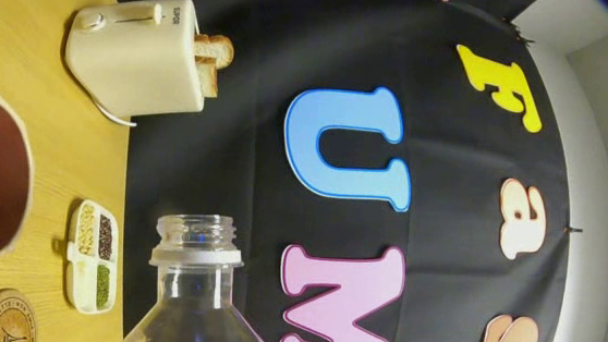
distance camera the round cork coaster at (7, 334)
Somewhere near 175 millimetres.
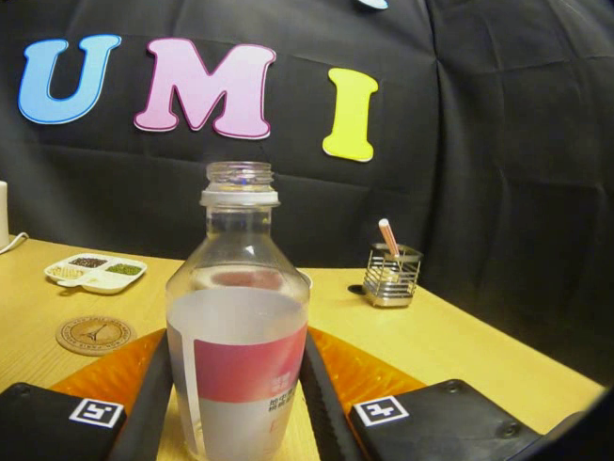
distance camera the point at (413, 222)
Somewhere near 913 millimetres.
